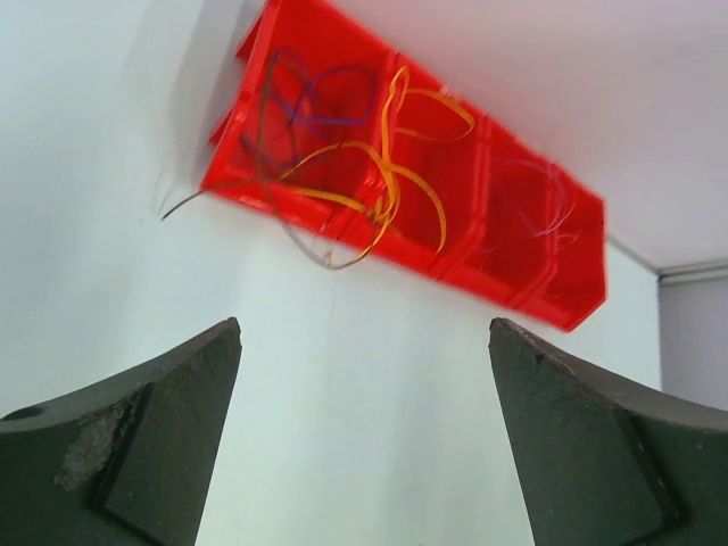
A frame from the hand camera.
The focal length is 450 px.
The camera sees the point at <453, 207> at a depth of 45.1cm.
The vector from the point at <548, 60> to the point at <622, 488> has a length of 48.7cm.
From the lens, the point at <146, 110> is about 34.4cm away.
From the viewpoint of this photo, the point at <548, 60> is 45.8cm away.
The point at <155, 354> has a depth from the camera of 31.9cm.
